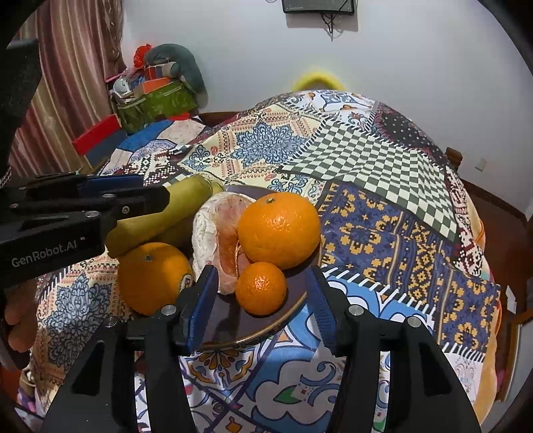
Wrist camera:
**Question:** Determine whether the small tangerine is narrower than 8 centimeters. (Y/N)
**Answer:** Y

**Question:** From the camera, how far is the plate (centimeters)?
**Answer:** 12.2 centimeters

